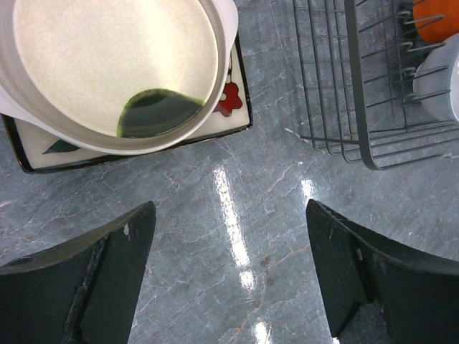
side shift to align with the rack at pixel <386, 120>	right 22.7 cm
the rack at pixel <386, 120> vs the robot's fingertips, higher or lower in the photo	higher
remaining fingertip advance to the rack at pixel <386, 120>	24.1 cm
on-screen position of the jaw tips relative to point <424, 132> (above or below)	below
